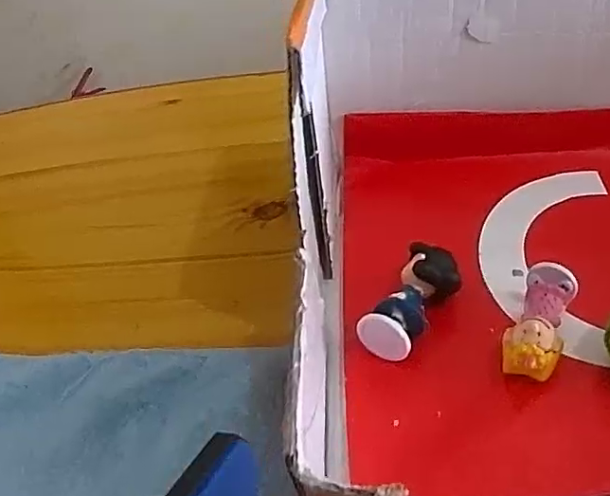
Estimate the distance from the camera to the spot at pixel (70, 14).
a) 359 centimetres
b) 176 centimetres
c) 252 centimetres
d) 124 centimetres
d
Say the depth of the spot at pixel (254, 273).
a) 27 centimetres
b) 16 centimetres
a
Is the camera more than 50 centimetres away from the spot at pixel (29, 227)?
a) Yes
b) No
b
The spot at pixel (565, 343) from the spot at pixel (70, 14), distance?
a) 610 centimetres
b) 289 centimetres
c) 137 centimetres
c
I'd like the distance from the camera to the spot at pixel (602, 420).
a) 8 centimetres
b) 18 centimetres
b
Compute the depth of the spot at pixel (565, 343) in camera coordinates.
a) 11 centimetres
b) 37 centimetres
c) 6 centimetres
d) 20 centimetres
d
